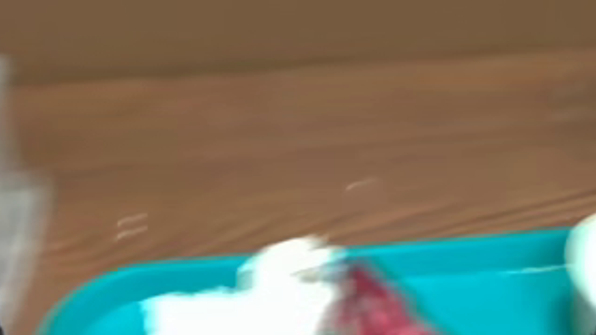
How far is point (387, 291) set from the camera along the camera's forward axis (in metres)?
0.305

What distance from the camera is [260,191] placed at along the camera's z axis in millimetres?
435

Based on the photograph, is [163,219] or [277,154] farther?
[277,154]

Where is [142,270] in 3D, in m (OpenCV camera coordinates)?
(-0.086, 0.056, 0.339)

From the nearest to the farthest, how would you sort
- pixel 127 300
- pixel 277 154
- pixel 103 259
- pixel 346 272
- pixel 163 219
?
pixel 346 272
pixel 127 300
pixel 103 259
pixel 163 219
pixel 277 154

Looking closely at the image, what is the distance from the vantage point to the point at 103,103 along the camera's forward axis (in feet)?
1.818

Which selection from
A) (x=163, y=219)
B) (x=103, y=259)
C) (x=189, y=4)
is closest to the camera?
(x=103, y=259)

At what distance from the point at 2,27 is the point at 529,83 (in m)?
0.503

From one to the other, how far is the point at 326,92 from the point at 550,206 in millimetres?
232

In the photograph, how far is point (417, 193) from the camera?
42.9 centimetres

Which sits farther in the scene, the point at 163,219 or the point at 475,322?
the point at 163,219

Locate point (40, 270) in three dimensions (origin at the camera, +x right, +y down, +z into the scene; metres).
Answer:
(-0.155, 0.061, 0.367)

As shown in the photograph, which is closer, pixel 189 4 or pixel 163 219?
pixel 163 219

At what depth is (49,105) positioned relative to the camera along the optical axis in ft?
1.811

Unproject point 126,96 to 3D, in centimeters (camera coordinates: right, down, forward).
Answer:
(-16.2, -6.7, 56.9)

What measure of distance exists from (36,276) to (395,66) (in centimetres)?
39.4

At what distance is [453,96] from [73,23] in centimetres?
36.4

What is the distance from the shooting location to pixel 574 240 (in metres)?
0.361

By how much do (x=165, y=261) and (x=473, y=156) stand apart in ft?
0.804

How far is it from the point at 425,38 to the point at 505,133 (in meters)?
0.172

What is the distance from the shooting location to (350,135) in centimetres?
50.1

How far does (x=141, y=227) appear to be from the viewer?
40.1cm

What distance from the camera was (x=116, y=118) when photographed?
529 mm
